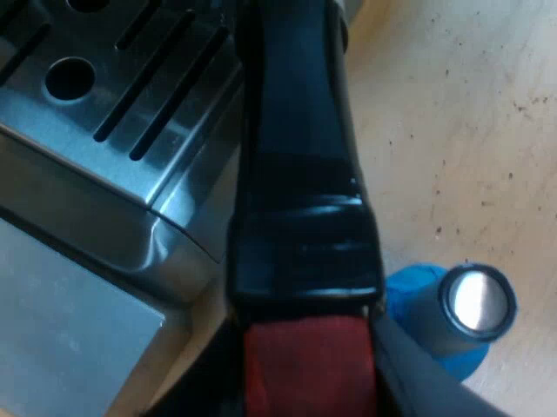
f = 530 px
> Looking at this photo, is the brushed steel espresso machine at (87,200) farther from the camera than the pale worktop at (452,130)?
No
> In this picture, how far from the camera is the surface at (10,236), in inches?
I'd estimate 7.6in.
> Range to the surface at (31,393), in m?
Close to 0.175m.
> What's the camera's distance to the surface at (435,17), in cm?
28.0cm, roughly.
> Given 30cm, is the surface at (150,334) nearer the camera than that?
Yes
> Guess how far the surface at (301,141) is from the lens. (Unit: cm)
9.4cm from the camera.
